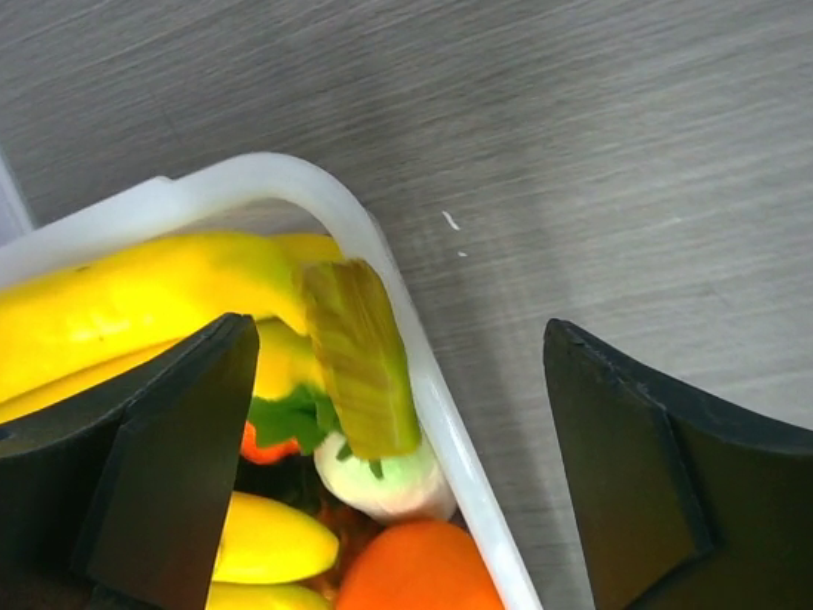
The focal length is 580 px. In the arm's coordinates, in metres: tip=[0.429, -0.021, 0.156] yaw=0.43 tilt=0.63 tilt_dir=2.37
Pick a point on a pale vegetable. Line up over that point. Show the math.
Pale vegetable: at (407, 490)
Where the gripper would land: (403, 321)
Error right in the picture: about -0.010 m
Error up in the picture: about -0.092 m
Picture right, in the arm's axes = (cos(yaw), sin(yaw)) = (cos(0.43), sin(0.43)) = (0.909, 0.417)
Picture up, in the arm's axes = (-sin(yaw), cos(yaw)) = (-0.417, 0.909)
Move = error right * picture right + error up * picture up = -0.010 * (0.909, 0.417) + (-0.092) * (-0.417, 0.909) = (0.029, -0.088) m
New position = tip + move = (0.429, -0.021) + (0.029, -0.088) = (0.458, -0.109) m
Length of the move = sqrt(0.029^2 + (-0.088)^2) = 0.093 m
Lined up before the move (within 0.02 m)? 0.093 >= 0.02, so no
